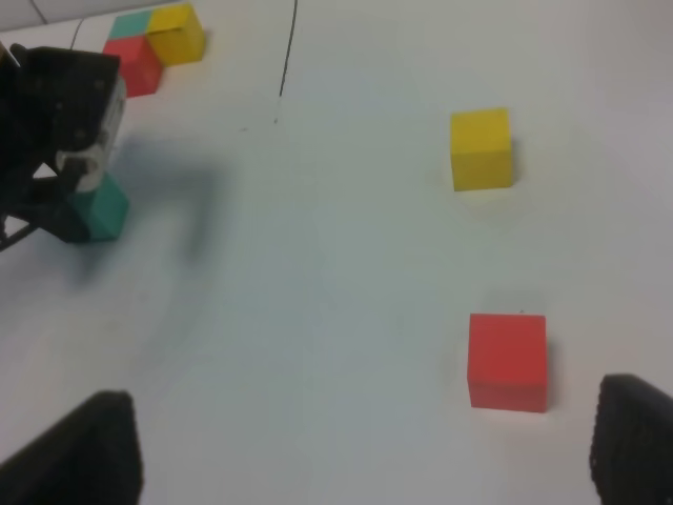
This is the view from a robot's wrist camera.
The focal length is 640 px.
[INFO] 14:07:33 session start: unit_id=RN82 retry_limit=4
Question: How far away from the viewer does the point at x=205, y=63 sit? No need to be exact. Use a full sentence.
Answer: The point at x=205, y=63 appears at a camera distance of 57 centimeters.

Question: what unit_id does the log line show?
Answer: RN82

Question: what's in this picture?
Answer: A pale tabletop with red, yellow and teal blocks on it, a black gripper at the left by a teal block, and blurry dark finger shapes at the bottom corners.

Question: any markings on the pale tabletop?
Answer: Yes, there's a thin dark line running in from the top edge, with a few small dark specks near it.

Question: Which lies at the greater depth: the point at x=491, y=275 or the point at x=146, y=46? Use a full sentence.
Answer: As for the point at x=491, y=275 and the point at x=146, y=46, the farther away is the point at x=146, y=46.

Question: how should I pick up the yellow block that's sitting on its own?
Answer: Come down from above and close the jaws on two opposite side faces, since nothing is crowding it.

